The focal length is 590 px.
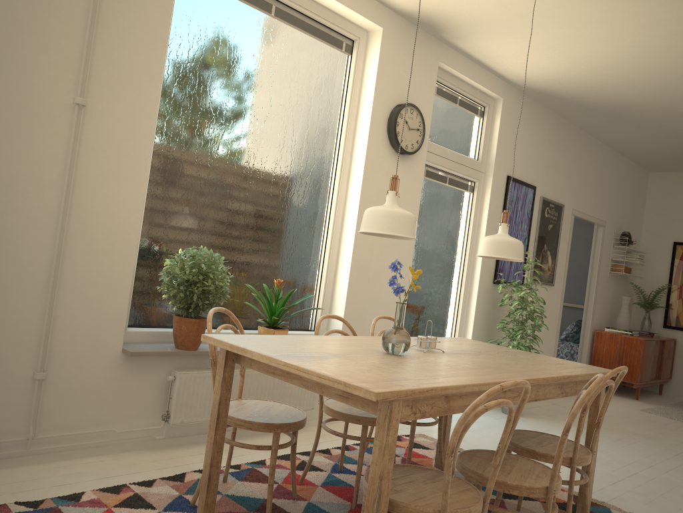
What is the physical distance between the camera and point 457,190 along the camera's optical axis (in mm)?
5092

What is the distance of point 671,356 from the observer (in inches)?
296

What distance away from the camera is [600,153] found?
6865 mm

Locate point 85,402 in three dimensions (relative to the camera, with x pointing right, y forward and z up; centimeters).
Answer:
(-123, 284, -72)

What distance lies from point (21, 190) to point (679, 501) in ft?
12.6

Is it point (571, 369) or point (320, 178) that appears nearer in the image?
point (571, 369)

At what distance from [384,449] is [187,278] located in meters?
1.68

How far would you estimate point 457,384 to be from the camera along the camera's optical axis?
6.27ft

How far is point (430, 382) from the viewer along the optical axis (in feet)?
6.18

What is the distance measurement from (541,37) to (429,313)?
7.48 ft

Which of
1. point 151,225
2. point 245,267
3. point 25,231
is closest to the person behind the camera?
point 25,231

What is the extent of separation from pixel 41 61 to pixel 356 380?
200cm

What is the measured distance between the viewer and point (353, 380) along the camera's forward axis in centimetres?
174

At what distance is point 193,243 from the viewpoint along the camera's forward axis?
3388 mm

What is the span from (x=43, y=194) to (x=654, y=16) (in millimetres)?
3676

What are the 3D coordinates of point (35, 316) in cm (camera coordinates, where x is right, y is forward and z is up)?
(-137, 265, -29)

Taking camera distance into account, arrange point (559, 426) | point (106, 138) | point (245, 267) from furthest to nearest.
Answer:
1. point (559, 426)
2. point (245, 267)
3. point (106, 138)

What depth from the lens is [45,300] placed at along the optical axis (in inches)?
105

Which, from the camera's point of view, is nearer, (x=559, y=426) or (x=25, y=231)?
(x=25, y=231)

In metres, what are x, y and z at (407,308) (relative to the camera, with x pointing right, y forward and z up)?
(0.53, 4.73, -0.45)

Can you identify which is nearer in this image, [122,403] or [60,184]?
[60,184]

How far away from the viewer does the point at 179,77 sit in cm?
324

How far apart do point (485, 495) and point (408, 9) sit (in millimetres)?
3303
